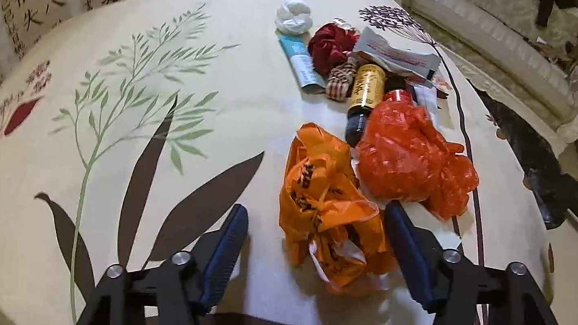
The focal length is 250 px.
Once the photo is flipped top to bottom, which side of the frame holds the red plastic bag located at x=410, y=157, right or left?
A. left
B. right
B.
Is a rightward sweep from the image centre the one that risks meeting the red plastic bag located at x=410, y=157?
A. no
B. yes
B.
